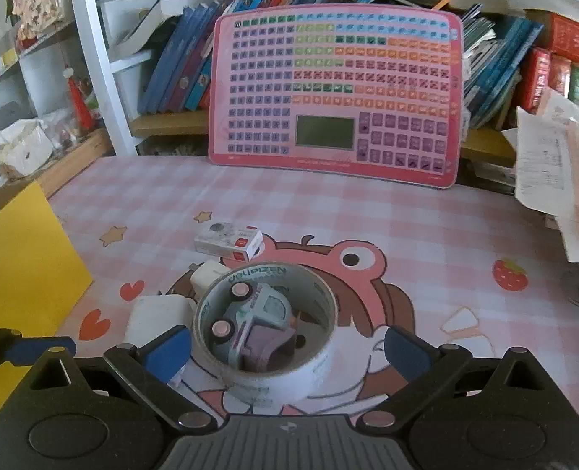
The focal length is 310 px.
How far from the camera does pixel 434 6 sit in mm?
300

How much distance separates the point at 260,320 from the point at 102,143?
0.553m

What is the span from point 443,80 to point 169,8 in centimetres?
40.7

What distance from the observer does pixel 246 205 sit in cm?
33.6

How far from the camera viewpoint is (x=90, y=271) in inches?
11.00

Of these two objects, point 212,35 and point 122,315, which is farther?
point 212,35

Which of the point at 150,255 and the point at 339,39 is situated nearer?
the point at 150,255

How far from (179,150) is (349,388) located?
496mm

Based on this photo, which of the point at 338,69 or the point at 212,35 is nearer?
the point at 338,69

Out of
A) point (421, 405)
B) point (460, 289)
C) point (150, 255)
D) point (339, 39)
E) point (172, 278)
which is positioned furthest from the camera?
point (339, 39)

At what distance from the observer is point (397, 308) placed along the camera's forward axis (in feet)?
0.718

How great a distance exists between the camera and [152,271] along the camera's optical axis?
0.271 metres

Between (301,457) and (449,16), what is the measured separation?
0.415 meters

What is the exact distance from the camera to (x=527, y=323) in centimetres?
18.9

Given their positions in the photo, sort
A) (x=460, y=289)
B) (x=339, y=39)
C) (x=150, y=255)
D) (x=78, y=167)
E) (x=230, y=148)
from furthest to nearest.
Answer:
1. (x=78, y=167)
2. (x=230, y=148)
3. (x=339, y=39)
4. (x=150, y=255)
5. (x=460, y=289)

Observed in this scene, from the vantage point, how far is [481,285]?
8.83 inches

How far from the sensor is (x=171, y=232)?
12.37 inches

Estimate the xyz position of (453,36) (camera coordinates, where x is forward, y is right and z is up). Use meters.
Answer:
(0.273, 0.189, 0.234)

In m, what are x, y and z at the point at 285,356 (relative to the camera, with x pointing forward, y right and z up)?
(0.162, -0.002, -0.066)

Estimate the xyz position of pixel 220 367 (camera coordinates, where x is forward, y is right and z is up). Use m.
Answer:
(0.153, -0.037, -0.070)

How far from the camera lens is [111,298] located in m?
0.249

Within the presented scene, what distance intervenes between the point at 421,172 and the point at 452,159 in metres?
0.041

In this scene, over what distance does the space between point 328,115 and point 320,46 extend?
0.089 m
